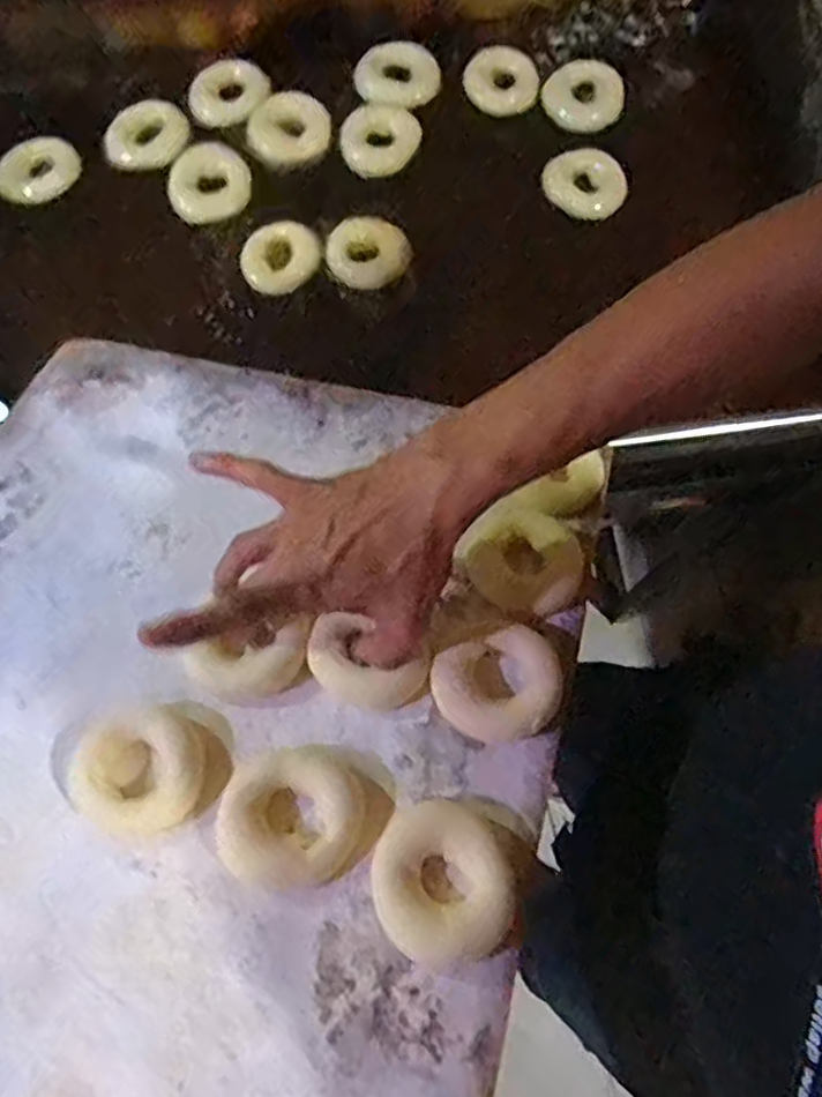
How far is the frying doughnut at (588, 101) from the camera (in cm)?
72.9
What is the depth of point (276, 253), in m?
0.66
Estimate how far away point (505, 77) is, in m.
0.72
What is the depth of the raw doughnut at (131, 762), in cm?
40.4
